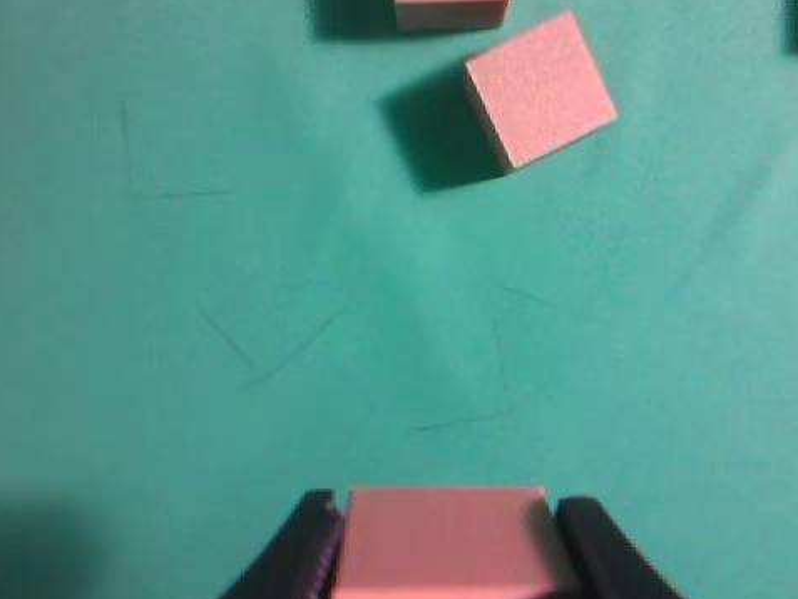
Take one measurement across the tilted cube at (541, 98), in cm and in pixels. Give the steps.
Physical span: about 3.0 cm
Opposite edges: (512, 39), (565, 145)
Span in pixels = sqrt((565 - 512)^2 + (145 - 39)^2) = 119 px
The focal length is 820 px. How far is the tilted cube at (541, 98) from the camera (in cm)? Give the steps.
Distance from the camera = focal length * physical span / span in pixels = 820 * 3.0 / 119 = 20.7 cm
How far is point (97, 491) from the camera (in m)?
0.243
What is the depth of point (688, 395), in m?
0.246
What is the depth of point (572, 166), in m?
0.241
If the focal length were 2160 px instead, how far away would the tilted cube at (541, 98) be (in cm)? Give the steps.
Distance from the camera = focal length * physical span / span in pixels = 2160 * 3.0 / 119 = 54.5 cm
